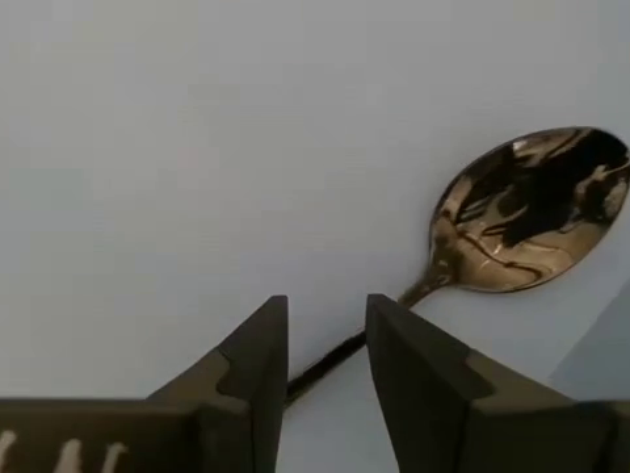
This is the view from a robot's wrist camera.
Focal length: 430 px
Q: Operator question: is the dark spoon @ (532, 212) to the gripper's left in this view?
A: No
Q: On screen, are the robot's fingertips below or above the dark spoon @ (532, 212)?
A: Below
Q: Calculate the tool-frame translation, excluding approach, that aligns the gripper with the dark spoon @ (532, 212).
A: Right 60 millimetres / up 20 millimetres
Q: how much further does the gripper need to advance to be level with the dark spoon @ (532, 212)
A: ~20 millimetres
